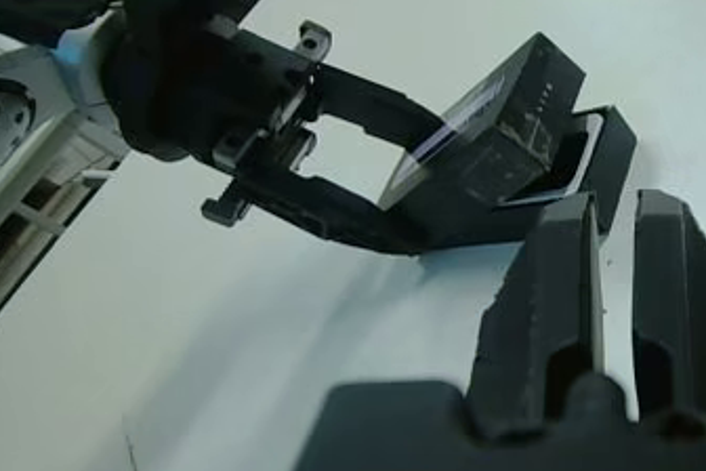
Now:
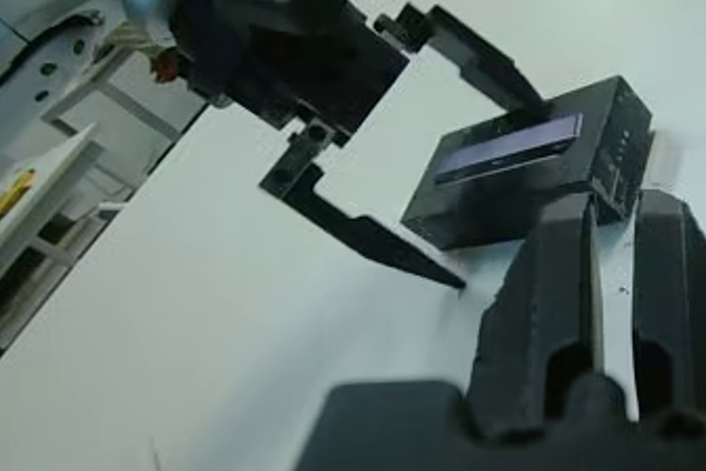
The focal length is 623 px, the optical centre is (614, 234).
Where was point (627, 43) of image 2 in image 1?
[613, 40]
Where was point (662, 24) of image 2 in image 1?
[650, 22]
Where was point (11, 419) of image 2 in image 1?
out of view
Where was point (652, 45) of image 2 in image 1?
[638, 44]
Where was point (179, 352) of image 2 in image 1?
[155, 340]
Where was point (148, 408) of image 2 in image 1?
[123, 398]
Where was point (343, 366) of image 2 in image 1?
[317, 368]
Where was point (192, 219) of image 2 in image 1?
[171, 200]
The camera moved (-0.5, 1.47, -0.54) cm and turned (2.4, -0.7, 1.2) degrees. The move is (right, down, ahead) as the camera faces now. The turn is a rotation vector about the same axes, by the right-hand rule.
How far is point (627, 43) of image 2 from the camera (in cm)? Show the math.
Match in image 1: (613, 40)
Lens distortion: small
With the camera's turn undone = (613, 40) rotated by (-2.4, 0.7, -1.2) degrees = (617, 68)
Disparity in y = 68 − 43 = 25 px
Pixels from centre = 68 − 234 = -166 px
Depth = (focal length × move down − pixels from centre × move ahead) ÷ disparity = (623 × 1.47 − (-166) × (-0.54)) ÷ 25 = (915.81 − 89.64) ÷ 25 = 826.17 ÷ 25 = 33.0 cm
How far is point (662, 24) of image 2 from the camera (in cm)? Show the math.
Match in image 1: (650, 22)
Lens distortion: small
With the camera's turn undone = (650, 22) rotated by (-2.4, 0.7, -1.2) degrees = (653, 50)
Disparity in y = 50 − 24 = 26 px
Pixels from centre = 50 − 234 = -184 px
Depth = (focal length × move down − pixels from centre × move ahead) ÷ disparity = (623 × 1.47 − (-184) × (-0.54)) ÷ 26 = (915.81 − 99.36) ÷ 26 = 816.45 ÷ 26 = 31.4 cm
